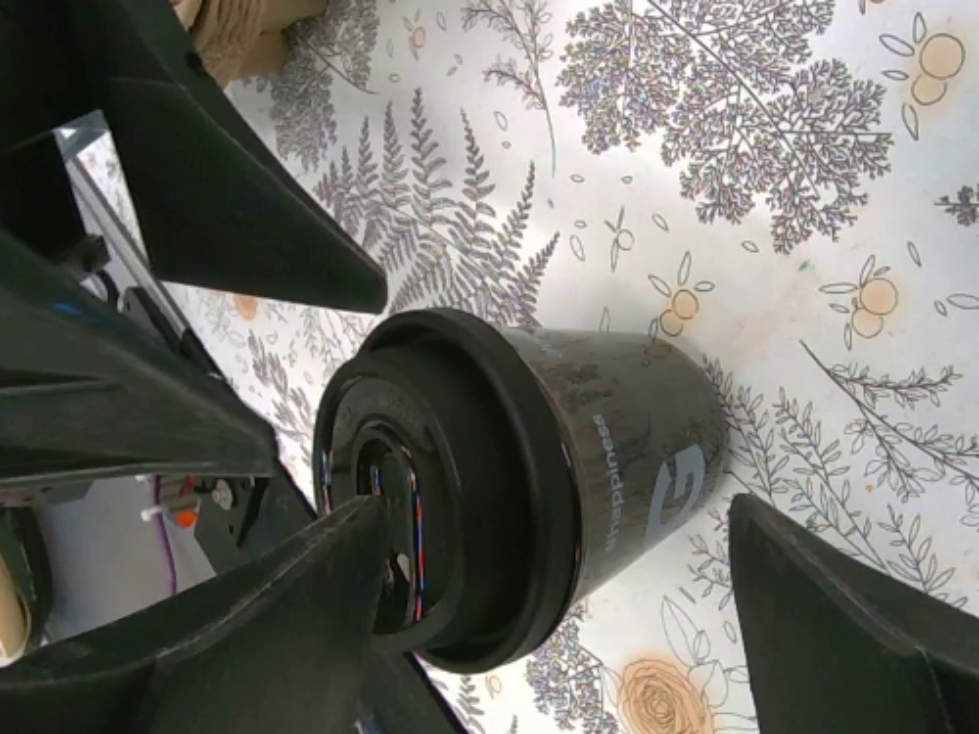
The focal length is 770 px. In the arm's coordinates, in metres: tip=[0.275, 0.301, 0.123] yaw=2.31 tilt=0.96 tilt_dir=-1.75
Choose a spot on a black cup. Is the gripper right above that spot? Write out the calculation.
Black cup: at (533, 457)
Where the gripper would land: (797, 436)
Gap right in the picture ≈ -0.017 m
Gap up in the picture ≈ 0.006 m, after correcting for the viewing angle (in raw pixels, the point is below the landing spot)
Picture right, in the arm's axes = (cos(yaw), sin(yaw)) = (cos(2.31), sin(2.31)) = (-0.674, 0.739)
Picture up, in the arm's axes = (-sin(yaw), cos(yaw)) = (-0.739, -0.674)
Move = gap right * picture right + gap up * picture up = -0.017 * (-0.674, 0.739) + 0.006 * (-0.739, -0.674) = (0.007, -0.017) m
Target = tip + move = (0.275, 0.301) + (0.007, -0.017) = (0.282, 0.284) m
Length of the move = sqrt(0.007^2 + (-0.017)^2) = 0.018 m
Lined up (within 0.02 m)? 0.018 < 0.02, so yes
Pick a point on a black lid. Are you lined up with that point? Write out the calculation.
Black lid: at (437, 408)
Where the gripper would land: (797, 436)
Gap right in the picture ≈ -0.033 m
Gap up in the picture ≈ 0.017 m
Picture right, in the arm's axes = (cos(yaw), sin(yaw)) = (cos(2.31), sin(2.31)) = (-0.674, 0.739)
Picture up, in the arm's axes = (-sin(yaw), cos(yaw)) = (-0.739, -0.674)
Move = gap right * picture right + gap up * picture up = -0.033 * (-0.674, 0.739) + 0.017 * (-0.739, -0.674) = (0.010, -0.036) m
Target = tip + move = (0.275, 0.301) + (0.010, -0.036) = (0.285, 0.265) m
Length of the move = sqrt(0.010^2 + (-0.036)^2) = 0.037 m
Lined up (within 0.02 m)? 0.037 >= 0.02, so no
